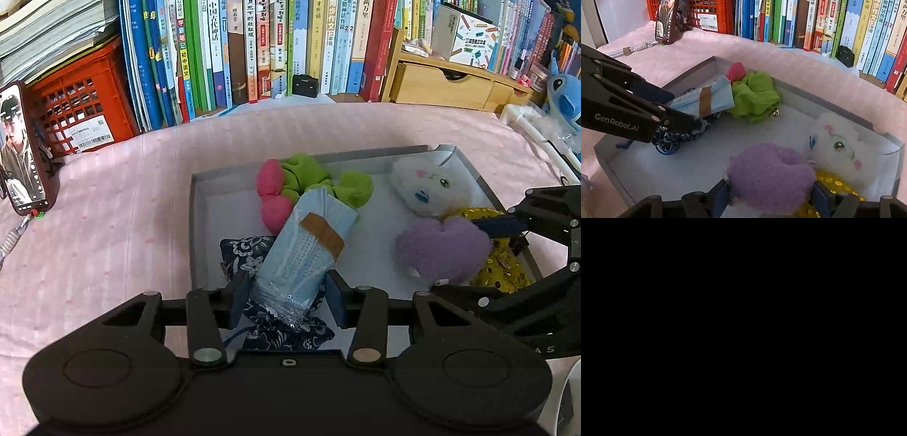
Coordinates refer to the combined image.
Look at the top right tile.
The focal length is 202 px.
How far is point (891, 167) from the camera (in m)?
0.183
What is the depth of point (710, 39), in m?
0.384
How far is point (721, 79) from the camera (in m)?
0.201
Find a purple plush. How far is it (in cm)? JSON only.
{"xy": [770, 176], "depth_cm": 12.0}
